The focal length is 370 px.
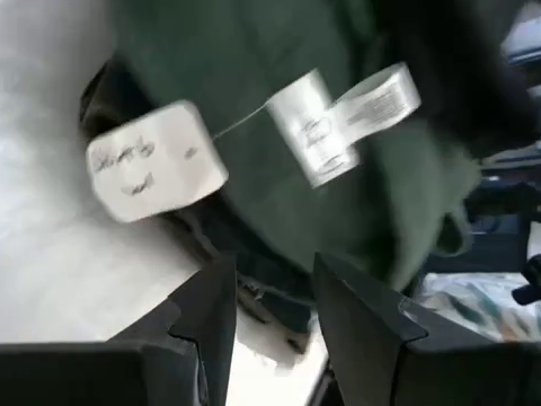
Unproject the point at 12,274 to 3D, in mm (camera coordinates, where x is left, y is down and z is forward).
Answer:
(106, 29, 140)

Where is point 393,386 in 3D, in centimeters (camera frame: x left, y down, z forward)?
(-2.1, 3.1, 6.3)

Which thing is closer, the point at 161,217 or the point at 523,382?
the point at 523,382

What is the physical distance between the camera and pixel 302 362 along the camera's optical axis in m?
0.323

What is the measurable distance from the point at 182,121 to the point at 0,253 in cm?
9.1

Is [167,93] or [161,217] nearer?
[167,93]

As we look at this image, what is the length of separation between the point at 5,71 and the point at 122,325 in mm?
129

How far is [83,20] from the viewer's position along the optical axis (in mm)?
171

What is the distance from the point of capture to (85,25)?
0.171 meters

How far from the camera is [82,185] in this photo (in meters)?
0.167

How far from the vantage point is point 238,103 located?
0.481 feet

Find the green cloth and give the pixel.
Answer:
[328, 214]

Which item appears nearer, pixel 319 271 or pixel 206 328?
pixel 206 328

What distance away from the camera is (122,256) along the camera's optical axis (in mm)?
183

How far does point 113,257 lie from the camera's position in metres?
0.179

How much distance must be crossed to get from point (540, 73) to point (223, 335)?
2.209 feet

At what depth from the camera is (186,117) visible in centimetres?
13.1
